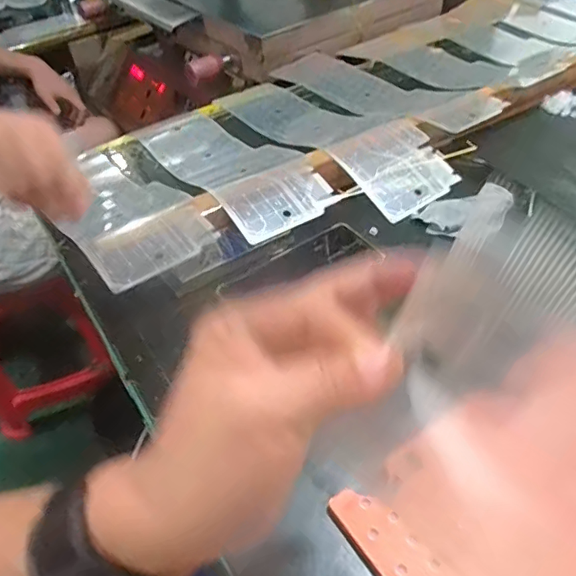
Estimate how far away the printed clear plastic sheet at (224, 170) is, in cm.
69.7
